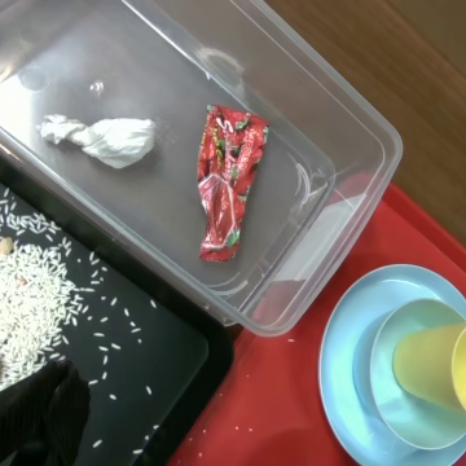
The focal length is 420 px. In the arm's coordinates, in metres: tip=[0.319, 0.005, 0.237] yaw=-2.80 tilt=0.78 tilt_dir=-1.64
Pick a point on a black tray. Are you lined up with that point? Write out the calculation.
Black tray: at (179, 363)
Going straight down, the gripper lands at: (164, 350)
Gap right in the picture ≈ 0.012 m
Gap up in the picture ≈ -0.009 m
Picture right, in the arm's axes = (cos(yaw), sin(yaw)) = (cos(-2.80), sin(-2.80)) = (-0.942, -0.335)
Picture up, in the arm's axes = (-sin(yaw), cos(yaw)) = (0.335, -0.942)
Move = gap right × picture right + gap up × picture up = 0.012 × (-0.942, -0.335) + (-0.009) × (0.335, -0.942) = (-0.014, 0.004) m
New position = tip + move = (0.319, 0.005) + (-0.014, 0.004) = (0.305, 0.009) m
Length of the move = √((-0.014)² + 0.004²) = 0.015 m
Lined up (within 0.02 m)? 0.015 < 0.02, so yes
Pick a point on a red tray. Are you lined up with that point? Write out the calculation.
Red tray: at (263, 426)
Going straight down, the gripper lands at: (164, 350)
Gap right in the picture ≈ 0.081 m
Gap up in the picture ≈ -0.059 m
Picture right, in the arm's axes = (cos(yaw), sin(yaw)) = (cos(-2.80), sin(-2.80)) = (-0.942, -0.335)
Picture up, in the arm's axes = (-sin(yaw), cos(yaw)) = (0.335, -0.942)
Move = gap right × picture right + gap up × picture up = 0.081 × (-0.942, -0.335) + (-0.059) × (0.335, -0.942) = (-0.096, 0.028) m
New position = tip + move = (0.319, 0.005) + (-0.096, 0.028) = (0.223, 0.033) m
Length of the move = √((-0.096)² + 0.028²) = 0.100 m
Lined up (within 0.02 m)? 0.100 ≥ 0.02, so no
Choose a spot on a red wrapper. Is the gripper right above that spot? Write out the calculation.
Red wrapper: at (233, 137)
Going straight down, the gripper lands at: (164, 350)
Gap right in the picture ≈ 0.042 m
Gap up in the picture ≈ 0.177 m
Picture right, in the arm's axes = (cos(yaw), sin(yaw)) = (cos(-2.80), sin(-2.80)) = (-0.942, -0.335)
Picture up, in the arm's axes = (-sin(yaw), cos(yaw)) = (0.335, -0.942)
Move = gap right × picture right + gap up × picture up = 0.042 × (-0.942, -0.335) + 0.177 × (0.335, -0.942) = (0.020, -0.181) m
New position = tip + move = (0.319, 0.005) + (0.020, -0.181) = (0.339, -0.176) m
Length of the move = √(0.020² + (-0.181)²) = 0.182 m
Lined up (within 0.02 m)? 0.182 ≥ 0.02, so no
